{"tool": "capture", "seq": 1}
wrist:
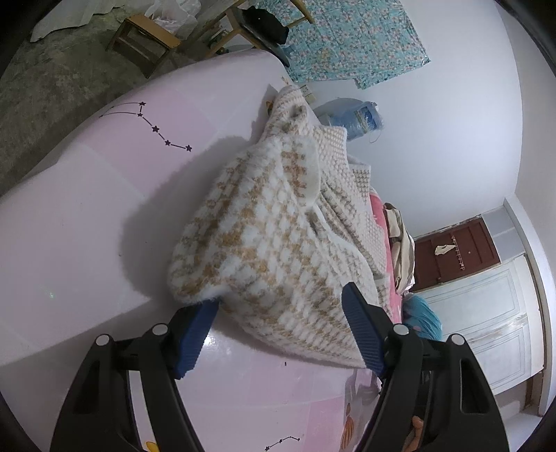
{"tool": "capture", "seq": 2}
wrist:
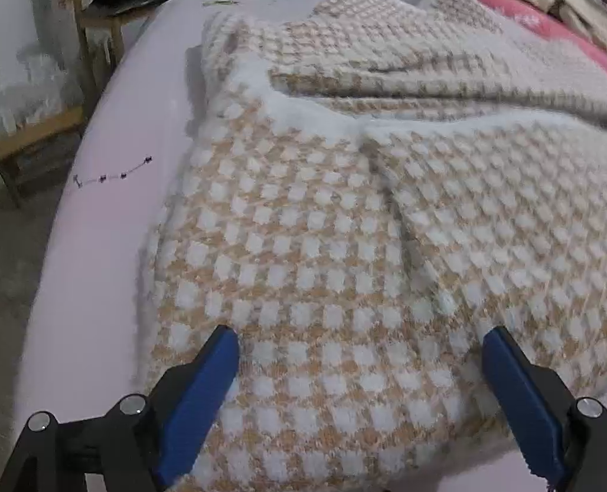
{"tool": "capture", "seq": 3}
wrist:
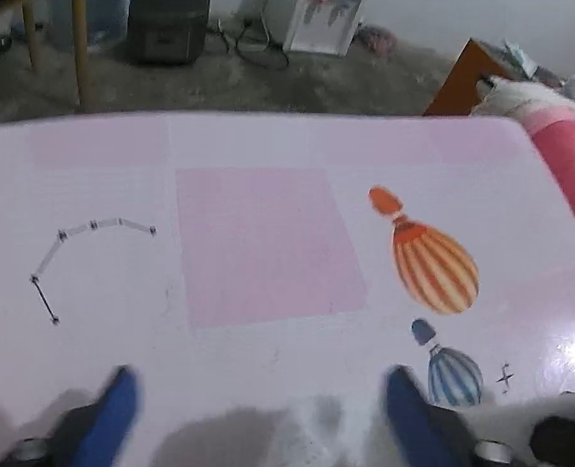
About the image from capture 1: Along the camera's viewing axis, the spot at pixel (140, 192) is ten centimetres out.
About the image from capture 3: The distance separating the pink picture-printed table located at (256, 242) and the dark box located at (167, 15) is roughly one hundred centimetres.
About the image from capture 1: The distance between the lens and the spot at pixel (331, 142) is thirty-eight centimetres.
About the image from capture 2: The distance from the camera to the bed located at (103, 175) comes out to eighteen centimetres.
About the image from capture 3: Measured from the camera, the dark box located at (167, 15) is ninety-three centimetres away.
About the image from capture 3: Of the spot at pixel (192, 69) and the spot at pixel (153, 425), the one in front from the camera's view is the spot at pixel (153, 425).
